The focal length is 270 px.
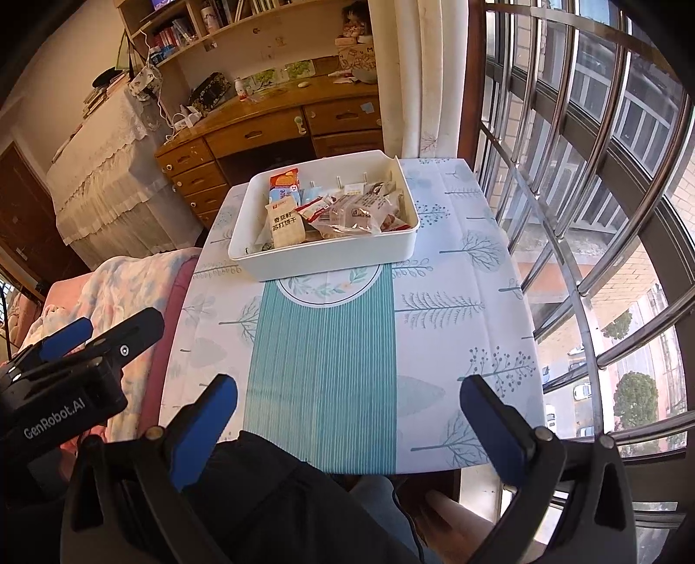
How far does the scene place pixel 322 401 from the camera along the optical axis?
0.358 metres

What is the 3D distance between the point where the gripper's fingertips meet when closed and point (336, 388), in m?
0.253

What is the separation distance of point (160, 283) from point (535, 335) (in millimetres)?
999

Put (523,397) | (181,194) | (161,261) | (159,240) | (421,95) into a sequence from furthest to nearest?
(159,240) > (181,194) > (161,261) > (421,95) > (523,397)

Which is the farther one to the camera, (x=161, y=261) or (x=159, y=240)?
(x=159, y=240)

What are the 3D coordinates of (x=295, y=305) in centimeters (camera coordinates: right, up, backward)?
(-8.9, -1.1, -44.1)

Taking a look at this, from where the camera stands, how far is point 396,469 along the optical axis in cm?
29.6

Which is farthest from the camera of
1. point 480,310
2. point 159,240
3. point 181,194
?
point 159,240

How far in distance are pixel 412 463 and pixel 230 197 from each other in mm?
732

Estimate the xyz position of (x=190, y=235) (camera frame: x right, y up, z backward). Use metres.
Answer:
(-1.007, 0.406, -1.449)

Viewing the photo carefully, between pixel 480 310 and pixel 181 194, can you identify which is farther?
pixel 181 194

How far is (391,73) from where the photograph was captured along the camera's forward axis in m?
0.420

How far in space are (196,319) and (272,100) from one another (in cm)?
100.5

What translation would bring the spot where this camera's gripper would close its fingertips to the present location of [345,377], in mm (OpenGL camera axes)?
(-5, -76, -241)

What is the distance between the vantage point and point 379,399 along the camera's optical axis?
0.348 metres

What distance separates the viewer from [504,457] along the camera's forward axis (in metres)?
0.071

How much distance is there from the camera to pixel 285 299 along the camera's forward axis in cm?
45.0

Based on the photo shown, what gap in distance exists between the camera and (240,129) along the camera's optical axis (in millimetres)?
904

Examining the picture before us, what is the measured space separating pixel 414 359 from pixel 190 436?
333mm

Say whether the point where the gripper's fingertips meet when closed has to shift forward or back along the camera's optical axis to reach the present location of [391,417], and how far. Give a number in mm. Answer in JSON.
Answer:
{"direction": "forward", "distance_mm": 203}

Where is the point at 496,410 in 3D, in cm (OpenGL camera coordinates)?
(5.6, -4.2, -8.2)

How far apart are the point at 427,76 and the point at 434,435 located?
631 millimetres

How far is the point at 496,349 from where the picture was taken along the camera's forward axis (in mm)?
351

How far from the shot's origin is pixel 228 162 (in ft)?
3.701

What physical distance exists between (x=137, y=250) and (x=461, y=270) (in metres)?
1.980

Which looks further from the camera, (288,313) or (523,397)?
(288,313)

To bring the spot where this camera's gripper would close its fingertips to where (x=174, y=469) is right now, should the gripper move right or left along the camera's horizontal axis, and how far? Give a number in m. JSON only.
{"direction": "left", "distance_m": 0.058}
